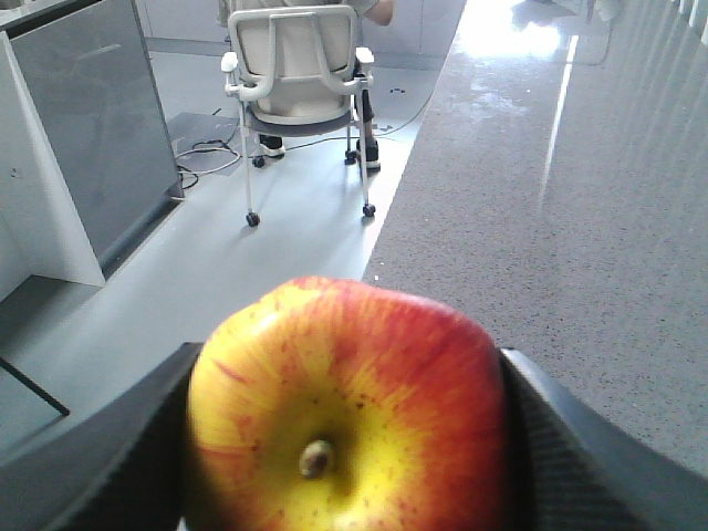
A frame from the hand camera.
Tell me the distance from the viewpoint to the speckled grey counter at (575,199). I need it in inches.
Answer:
Close to 35.5 in.
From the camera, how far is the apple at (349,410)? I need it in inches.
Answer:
About 3.9 in from the camera.
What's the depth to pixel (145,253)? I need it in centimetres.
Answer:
I'd estimate 224.2 cm.
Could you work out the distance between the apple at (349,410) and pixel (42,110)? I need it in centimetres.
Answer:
Looks like 190.7 cm.
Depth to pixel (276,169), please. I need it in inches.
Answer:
Estimated at 109.5 in.
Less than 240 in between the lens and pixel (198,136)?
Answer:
yes
